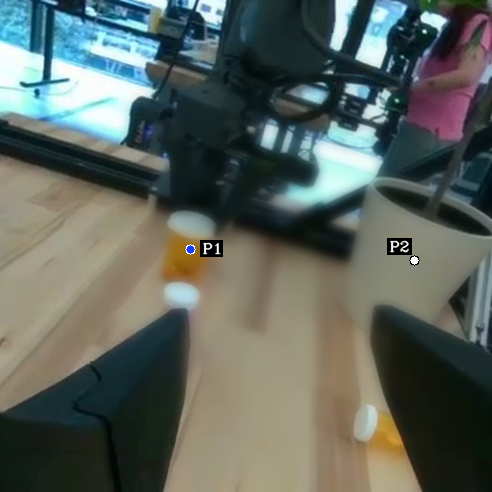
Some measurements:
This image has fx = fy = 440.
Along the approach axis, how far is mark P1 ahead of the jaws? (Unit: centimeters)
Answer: 30.4 centimetres
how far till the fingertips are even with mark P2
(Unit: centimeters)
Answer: 28.8 centimetres
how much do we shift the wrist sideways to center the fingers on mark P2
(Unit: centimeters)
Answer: right: 15.2 centimetres
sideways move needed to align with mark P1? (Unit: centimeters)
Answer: left: 5.8 centimetres
